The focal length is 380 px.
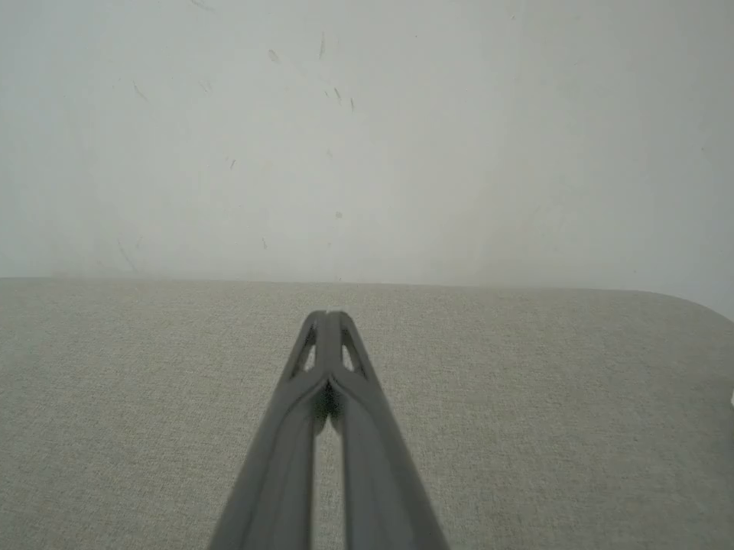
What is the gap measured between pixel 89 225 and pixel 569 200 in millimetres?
745

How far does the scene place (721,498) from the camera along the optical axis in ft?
0.719

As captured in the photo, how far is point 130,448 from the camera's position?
0.235 meters

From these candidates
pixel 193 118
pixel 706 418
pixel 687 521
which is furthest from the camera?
pixel 193 118

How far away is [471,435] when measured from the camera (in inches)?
9.90

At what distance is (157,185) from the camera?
549mm

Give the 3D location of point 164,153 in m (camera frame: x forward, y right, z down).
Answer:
(0.523, -0.298, -0.178)

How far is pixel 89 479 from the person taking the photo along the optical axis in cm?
21.4

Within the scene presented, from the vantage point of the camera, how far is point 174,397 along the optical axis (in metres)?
0.276

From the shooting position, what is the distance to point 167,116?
0.495 meters

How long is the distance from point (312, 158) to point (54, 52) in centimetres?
38.1

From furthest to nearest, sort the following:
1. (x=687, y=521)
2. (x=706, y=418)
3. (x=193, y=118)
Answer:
(x=193, y=118), (x=706, y=418), (x=687, y=521)

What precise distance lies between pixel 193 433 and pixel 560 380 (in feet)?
0.892

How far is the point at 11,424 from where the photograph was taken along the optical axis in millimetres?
248

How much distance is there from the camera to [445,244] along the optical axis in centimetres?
56.7

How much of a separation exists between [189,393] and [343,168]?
0.353 m

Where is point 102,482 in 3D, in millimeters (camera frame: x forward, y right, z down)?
(213, -163, 128)

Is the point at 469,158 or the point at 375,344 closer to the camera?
the point at 375,344

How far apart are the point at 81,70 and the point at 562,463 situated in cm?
68.4

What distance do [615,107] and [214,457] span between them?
55.0cm

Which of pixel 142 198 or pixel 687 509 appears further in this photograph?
pixel 142 198

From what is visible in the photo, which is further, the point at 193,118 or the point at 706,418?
the point at 193,118

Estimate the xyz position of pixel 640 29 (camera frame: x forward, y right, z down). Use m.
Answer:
(0.420, 0.296, -0.267)
